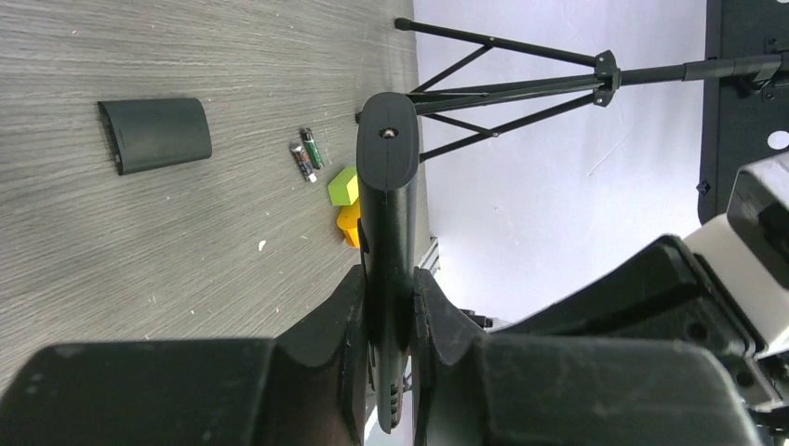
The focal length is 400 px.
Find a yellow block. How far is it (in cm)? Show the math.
Pixel: (343, 223)
Opposite edges: (347, 205), (347, 243)
Apparent span = 243 - 205 = 38 px
Real span ≈ 4.4 cm
Depth = focal length × real span / apparent span = 400 × 4.4 / 38 = 46.3 cm
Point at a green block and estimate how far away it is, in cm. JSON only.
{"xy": [343, 186], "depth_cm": 43.4}
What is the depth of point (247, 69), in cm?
31.9
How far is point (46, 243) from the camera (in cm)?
18.9
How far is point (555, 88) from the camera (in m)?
0.497
